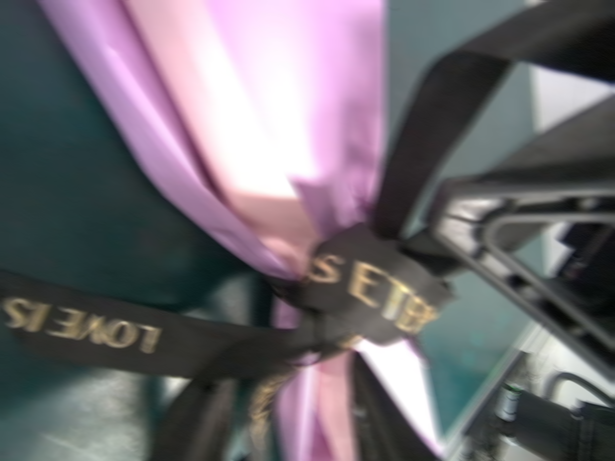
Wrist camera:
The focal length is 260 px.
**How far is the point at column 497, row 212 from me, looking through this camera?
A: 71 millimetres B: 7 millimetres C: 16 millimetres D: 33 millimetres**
A

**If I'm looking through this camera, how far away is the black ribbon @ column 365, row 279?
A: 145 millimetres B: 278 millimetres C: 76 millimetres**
C

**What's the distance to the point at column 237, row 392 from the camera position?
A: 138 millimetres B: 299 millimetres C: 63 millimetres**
A

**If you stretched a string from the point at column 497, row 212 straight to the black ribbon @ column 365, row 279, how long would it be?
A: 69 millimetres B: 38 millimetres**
B

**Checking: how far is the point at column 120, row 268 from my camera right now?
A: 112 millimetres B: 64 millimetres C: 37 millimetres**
A

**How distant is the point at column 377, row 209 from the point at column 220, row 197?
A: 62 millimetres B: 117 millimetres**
A

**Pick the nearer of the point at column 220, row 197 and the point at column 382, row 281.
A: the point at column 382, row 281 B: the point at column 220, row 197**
A

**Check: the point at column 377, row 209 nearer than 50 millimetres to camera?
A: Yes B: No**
B

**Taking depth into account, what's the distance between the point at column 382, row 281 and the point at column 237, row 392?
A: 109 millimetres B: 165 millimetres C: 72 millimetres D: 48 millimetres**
A

